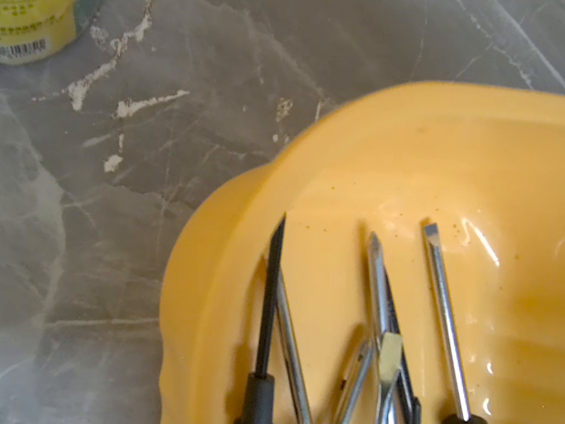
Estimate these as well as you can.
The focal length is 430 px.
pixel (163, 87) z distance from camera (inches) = 6.3
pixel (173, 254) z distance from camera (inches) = 5.8
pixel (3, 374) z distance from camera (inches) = 4.9
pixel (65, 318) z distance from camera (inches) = 5.3
